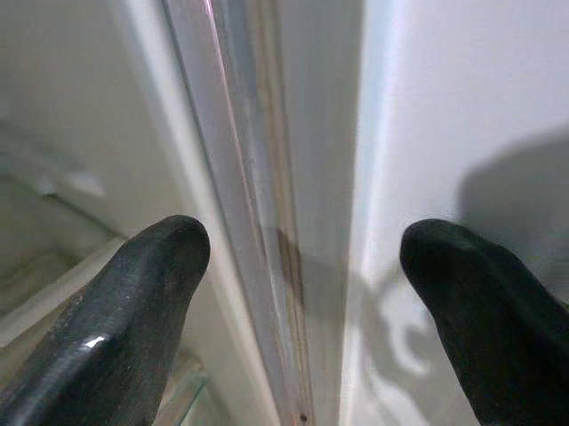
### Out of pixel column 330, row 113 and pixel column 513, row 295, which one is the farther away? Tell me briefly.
That would be pixel column 330, row 113.

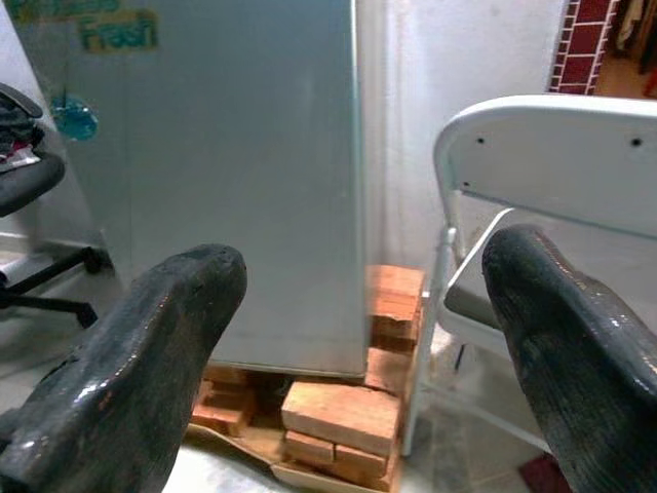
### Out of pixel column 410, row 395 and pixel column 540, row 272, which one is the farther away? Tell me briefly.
That would be pixel column 410, row 395.

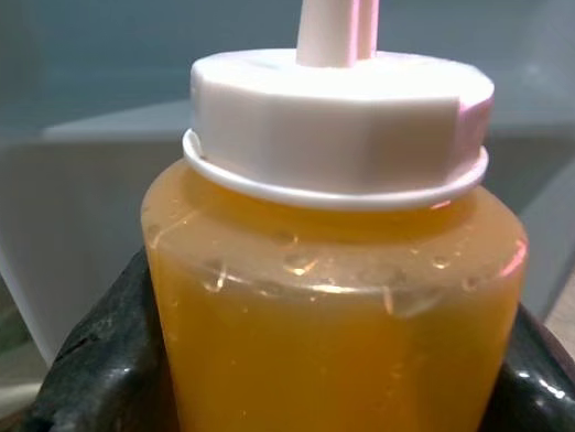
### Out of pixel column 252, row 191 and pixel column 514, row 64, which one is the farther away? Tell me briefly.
That would be pixel column 514, row 64.

